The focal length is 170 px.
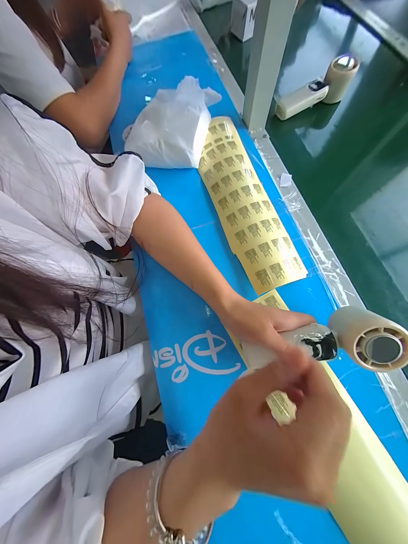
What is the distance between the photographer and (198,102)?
305 millimetres

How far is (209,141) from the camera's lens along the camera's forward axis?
0.352 meters

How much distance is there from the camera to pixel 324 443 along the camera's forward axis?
0.095m

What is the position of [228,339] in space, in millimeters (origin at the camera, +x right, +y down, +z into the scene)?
(37, 101, 259)

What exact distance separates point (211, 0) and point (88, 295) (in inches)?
38.78

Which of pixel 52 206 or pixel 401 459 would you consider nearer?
pixel 52 206

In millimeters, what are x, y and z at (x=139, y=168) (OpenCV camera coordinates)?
(-89, -142, 238)

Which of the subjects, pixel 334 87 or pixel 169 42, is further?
pixel 169 42

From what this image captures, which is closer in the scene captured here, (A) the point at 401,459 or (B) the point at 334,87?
(A) the point at 401,459

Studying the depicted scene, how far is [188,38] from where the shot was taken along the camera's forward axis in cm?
50.4

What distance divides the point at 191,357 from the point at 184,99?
43.3 centimetres

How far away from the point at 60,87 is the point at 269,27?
0.399 m

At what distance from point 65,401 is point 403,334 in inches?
13.05

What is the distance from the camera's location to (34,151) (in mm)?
156

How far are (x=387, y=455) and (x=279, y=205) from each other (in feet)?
1.210

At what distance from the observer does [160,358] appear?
0.861ft

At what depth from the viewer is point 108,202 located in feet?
0.683

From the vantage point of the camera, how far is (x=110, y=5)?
441mm

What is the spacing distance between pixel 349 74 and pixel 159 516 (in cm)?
72.9

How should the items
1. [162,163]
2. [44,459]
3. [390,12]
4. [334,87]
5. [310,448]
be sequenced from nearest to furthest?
[310,448], [44,459], [162,163], [334,87], [390,12]

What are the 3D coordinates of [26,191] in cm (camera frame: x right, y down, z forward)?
(-16.4, -7.4, 15.9)

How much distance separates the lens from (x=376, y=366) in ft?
0.587

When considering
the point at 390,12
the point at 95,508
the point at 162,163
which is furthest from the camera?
the point at 390,12
